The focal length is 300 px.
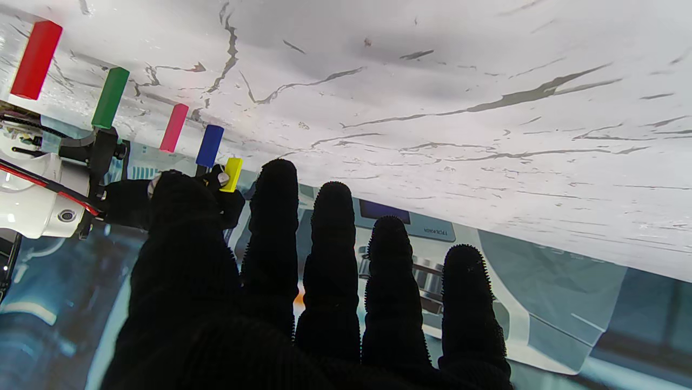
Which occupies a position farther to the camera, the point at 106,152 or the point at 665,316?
the point at 665,316

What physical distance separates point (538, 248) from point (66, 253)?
1.357 m

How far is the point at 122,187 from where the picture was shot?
31.2cm

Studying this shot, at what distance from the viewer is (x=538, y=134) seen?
0.131 meters

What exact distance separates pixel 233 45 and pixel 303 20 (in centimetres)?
4.7

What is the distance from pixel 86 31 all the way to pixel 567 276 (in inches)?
32.26

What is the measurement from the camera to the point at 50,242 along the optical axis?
968mm

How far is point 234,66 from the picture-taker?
6.07 inches

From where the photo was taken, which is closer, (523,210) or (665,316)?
(523,210)

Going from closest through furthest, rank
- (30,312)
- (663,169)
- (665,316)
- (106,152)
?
(663,169), (106,152), (665,316), (30,312)

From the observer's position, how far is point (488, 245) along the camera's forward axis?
0.674m

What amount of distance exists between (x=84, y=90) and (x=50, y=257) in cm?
95.9

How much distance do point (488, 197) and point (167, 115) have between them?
0.351 m

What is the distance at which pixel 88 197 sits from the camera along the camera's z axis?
29.0cm

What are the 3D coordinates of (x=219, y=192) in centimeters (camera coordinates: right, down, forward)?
(-13.2, -1.4, 33.5)

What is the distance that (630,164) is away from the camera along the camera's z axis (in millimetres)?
135

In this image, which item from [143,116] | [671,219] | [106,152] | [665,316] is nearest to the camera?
[671,219]

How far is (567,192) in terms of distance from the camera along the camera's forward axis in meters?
0.197

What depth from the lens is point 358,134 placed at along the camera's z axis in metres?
0.204

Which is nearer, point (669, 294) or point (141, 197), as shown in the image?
point (141, 197)

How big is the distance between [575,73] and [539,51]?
15mm

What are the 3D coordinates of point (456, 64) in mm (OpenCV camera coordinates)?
(41, -48, 101)

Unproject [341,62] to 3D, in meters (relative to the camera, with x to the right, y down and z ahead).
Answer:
(0.002, -0.058, 0.121)
